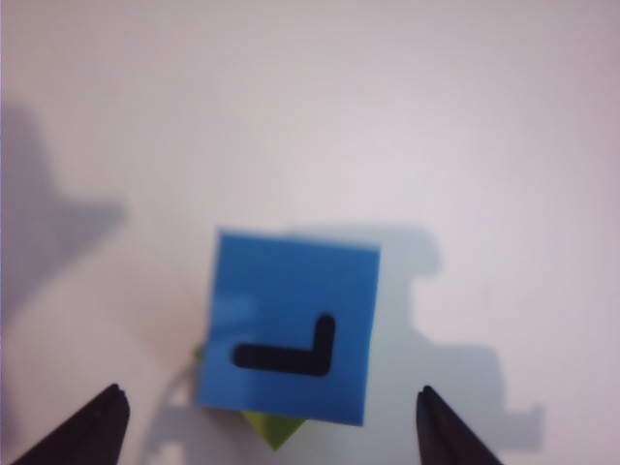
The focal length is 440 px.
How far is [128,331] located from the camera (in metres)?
0.228

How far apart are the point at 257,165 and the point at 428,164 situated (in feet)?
0.305

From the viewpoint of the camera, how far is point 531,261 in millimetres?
222

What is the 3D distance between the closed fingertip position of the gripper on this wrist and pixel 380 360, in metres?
0.131

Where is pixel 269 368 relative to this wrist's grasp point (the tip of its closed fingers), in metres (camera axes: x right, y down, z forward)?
(-0.004, 0.001, 0.026)

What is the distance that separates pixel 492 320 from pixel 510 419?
46 millimetres

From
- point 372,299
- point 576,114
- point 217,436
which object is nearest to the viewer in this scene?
point 372,299

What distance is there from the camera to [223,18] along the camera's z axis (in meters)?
0.262

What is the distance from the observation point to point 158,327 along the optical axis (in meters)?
0.228

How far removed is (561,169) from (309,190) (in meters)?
0.132

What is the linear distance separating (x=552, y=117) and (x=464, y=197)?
6.5cm

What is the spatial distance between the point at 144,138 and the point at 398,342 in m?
0.178

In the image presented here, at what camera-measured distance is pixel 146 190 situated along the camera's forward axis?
0.244 meters

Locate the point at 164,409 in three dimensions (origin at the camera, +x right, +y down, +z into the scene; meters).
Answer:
(-0.075, 0.088, 0.219)

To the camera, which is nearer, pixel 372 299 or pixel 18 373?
pixel 372 299

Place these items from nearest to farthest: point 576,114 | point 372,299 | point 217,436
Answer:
point 372,299, point 217,436, point 576,114

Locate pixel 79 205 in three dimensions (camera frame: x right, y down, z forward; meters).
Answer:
(-0.130, -0.014, 0.245)

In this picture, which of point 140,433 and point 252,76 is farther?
point 252,76

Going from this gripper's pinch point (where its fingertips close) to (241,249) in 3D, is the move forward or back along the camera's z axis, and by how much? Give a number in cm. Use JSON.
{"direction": "forward", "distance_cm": 3.2}

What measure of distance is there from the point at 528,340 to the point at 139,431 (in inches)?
7.68

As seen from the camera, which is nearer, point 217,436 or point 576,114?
point 217,436

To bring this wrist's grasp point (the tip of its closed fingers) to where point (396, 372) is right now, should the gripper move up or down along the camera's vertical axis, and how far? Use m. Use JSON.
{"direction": "down", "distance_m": 0.032}

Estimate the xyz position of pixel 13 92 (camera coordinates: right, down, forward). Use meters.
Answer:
(-0.180, -0.083, 0.262)

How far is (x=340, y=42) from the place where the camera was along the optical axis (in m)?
0.254

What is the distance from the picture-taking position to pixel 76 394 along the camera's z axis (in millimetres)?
223

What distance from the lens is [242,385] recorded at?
0.398ft

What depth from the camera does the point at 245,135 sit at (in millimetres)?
246
